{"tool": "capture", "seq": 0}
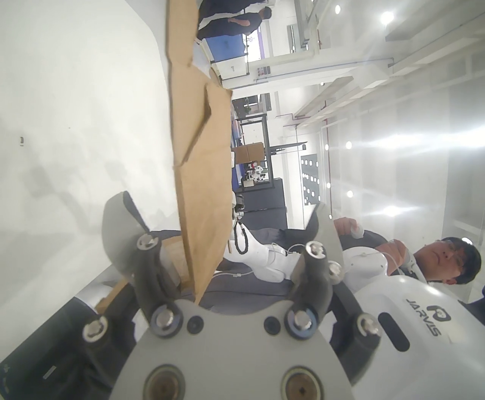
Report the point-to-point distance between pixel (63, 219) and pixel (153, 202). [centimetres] 23.5
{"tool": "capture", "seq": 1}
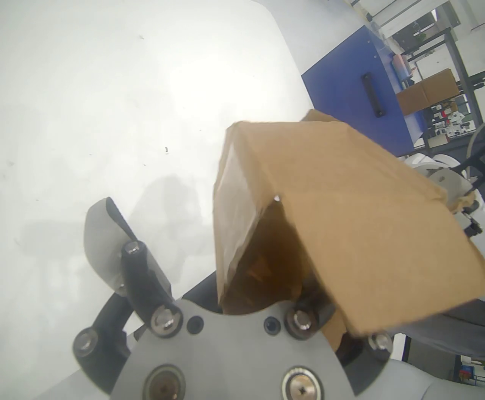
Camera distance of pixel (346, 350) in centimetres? 6.8
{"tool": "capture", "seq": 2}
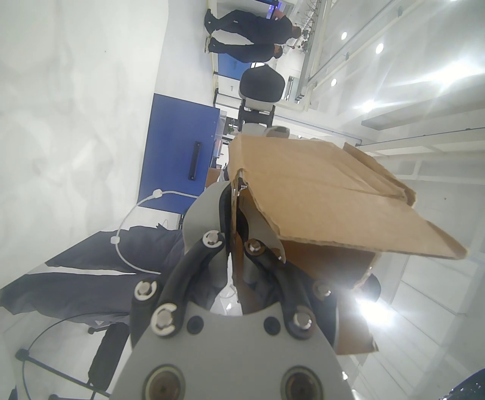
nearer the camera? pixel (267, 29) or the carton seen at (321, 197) carton seen at (321, 197)
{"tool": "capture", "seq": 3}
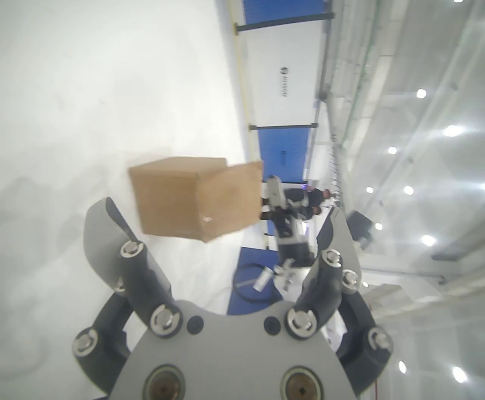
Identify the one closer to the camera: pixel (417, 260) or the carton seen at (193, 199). carton seen at (193, 199)
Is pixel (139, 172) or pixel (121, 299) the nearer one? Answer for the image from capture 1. pixel (121, 299)
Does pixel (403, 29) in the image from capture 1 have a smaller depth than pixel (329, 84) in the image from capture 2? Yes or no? Yes.
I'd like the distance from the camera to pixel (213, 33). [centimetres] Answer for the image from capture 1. 39.2
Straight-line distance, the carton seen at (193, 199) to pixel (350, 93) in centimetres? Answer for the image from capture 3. 574.3
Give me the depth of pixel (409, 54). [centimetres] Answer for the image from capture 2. 340.5
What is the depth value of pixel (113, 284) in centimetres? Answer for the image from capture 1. 8.0
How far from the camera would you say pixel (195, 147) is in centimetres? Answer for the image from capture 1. 31.8
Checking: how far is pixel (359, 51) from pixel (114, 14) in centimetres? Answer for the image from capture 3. 548.3
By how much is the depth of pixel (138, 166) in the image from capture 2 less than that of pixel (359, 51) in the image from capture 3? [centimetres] 317.1
